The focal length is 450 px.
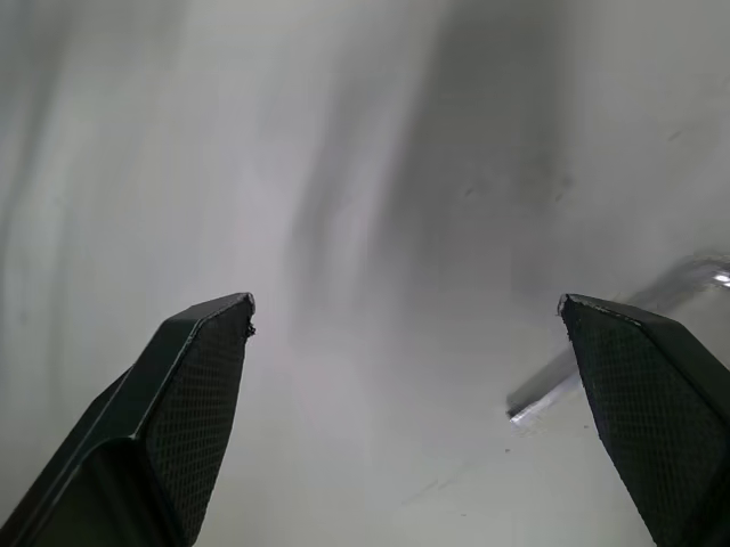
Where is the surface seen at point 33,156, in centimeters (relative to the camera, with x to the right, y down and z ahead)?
(-19.4, -6.9, 26.5)

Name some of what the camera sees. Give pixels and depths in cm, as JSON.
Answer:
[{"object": "loose hex key", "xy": [548, 388], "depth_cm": 12.1}]

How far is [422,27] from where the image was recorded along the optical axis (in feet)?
0.502

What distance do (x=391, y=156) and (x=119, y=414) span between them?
121 millimetres

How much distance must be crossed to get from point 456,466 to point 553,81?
117 millimetres

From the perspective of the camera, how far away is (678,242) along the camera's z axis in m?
0.115

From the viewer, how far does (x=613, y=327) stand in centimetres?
8.0

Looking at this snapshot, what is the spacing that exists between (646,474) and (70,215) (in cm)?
28.0

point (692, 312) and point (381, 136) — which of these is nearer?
point (692, 312)

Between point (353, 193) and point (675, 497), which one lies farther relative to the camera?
point (353, 193)

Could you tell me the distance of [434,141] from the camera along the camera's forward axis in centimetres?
14.9

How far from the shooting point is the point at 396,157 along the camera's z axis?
15.5 centimetres

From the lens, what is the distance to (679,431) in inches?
2.52

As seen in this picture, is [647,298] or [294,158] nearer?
[647,298]

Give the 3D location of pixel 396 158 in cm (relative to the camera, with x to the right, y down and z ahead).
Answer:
(1.3, -3.9, 15.5)

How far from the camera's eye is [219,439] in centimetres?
7.9

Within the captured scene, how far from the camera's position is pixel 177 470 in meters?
0.063
